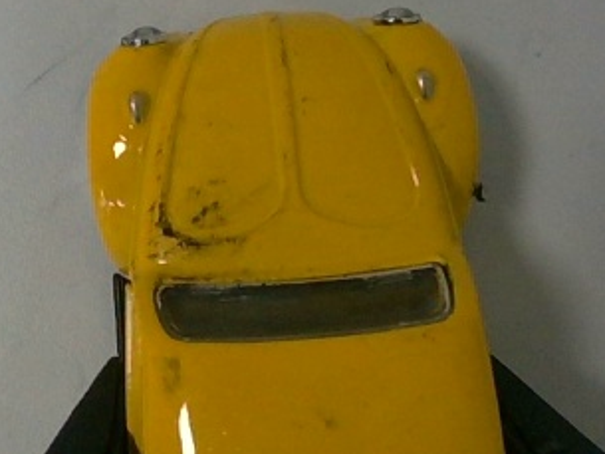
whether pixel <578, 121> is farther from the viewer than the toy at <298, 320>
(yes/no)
yes
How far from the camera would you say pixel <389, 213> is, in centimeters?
About 8.6 centimeters.
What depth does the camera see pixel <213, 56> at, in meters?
Close to 0.090 meters.
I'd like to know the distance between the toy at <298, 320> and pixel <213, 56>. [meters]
About 0.032 meters.
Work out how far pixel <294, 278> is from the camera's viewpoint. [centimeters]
It's about 8.2 centimeters away.
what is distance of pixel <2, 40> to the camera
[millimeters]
Pixel <2, 40> sits about 113 millimeters away.
